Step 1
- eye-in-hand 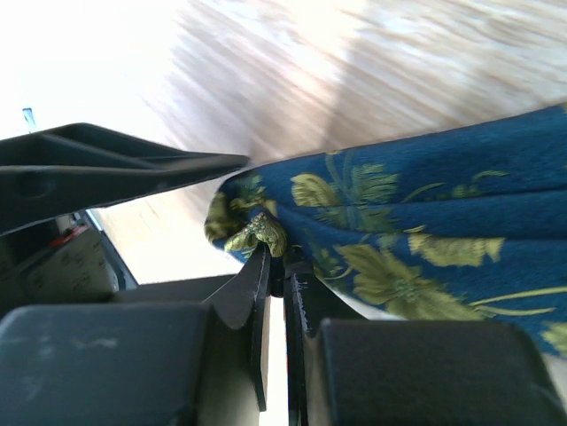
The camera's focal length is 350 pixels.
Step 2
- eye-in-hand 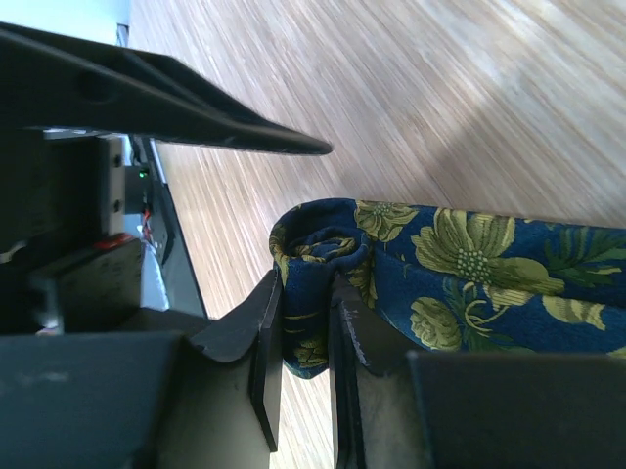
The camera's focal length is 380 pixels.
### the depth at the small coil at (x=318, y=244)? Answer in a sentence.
It's about 14.9 centimetres away.

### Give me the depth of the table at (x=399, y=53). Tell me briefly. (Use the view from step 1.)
Roughly 9.2 centimetres.

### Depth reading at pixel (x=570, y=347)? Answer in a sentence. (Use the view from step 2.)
The depth is 10.0 centimetres.

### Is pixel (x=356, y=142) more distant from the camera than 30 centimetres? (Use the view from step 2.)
no

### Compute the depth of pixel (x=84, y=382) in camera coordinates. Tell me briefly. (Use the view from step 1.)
3.0 centimetres from the camera.

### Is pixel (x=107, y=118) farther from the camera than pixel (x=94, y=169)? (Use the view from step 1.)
yes

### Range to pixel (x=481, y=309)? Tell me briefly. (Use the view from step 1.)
9.0 centimetres, roughly.

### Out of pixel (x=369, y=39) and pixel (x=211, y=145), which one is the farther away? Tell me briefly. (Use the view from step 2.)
Looks like pixel (x=369, y=39).

